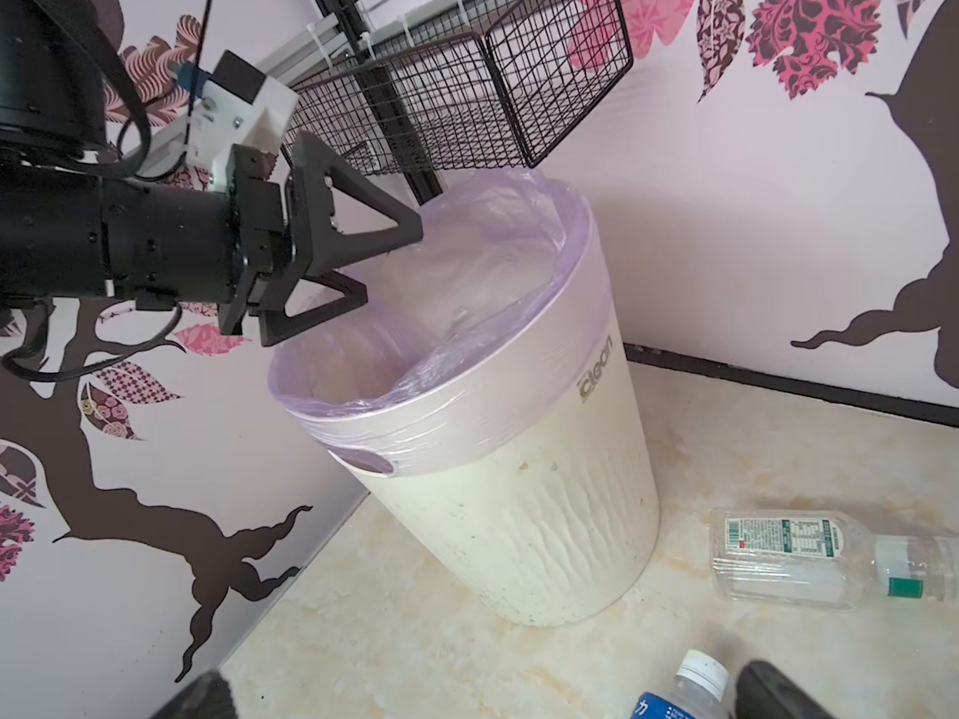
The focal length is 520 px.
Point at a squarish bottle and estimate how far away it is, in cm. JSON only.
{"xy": [828, 557], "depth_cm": 36.7}
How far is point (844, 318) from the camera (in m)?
0.50
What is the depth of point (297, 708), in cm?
54.1
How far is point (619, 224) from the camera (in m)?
0.60
